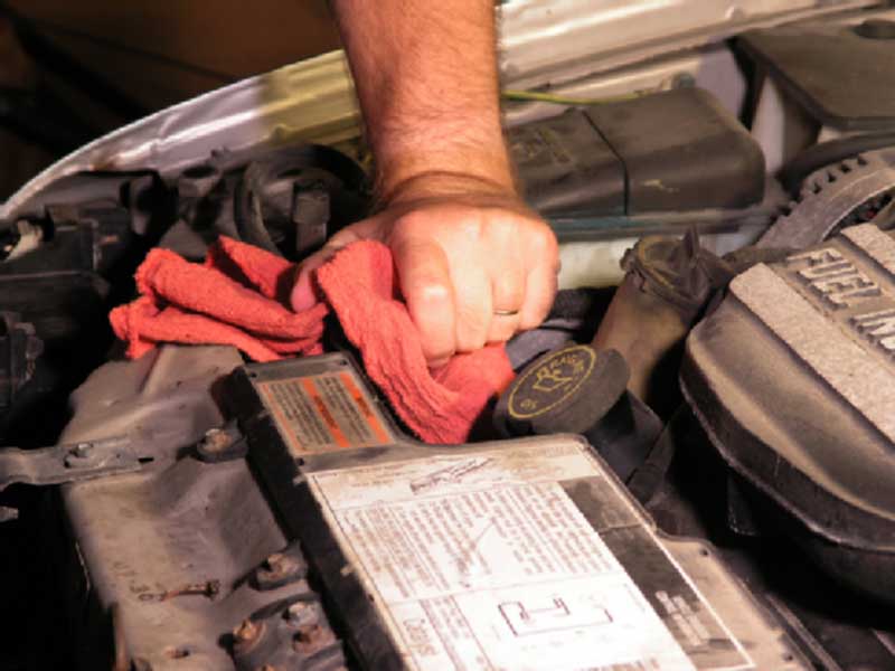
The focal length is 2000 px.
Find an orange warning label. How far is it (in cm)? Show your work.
Position in the image: (324, 413)
Endpoints: (262, 396), (391, 432)
Span in the image = sqrt((391 - 262)^2 + (432 - 396)^2) = 134 px
Actual span ≈ 5.5 cm
Distance = focal length * actual span / span in the image = 2000 * 5.5 / 134 = 82.1 cm
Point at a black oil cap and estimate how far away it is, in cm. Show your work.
Position in the image: (563, 391)
Endpoints: (495, 422), (627, 365)
Span in the image = sqrt((627 - 495)^2 + (422 - 365)^2) = 144 px
Actual span ≈ 5.8 cm
Distance = focal length * actual span / span in the image = 2000 * 5.8 / 144 = 80.6 cm
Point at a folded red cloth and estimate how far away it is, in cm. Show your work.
Position in the image: (281, 331)
Endpoints: (137, 274), (506, 385)
Span in the image = sqrt((506 - 137)^2 + (385 - 274)^2) = 385 px
Actual span ≈ 16.9 cm
Distance = focal length * actual span / span in the image = 2000 * 16.9 / 385 = 87.8 cm
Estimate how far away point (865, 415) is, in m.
0.750
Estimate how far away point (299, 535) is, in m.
0.751
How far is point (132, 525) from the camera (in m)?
0.801
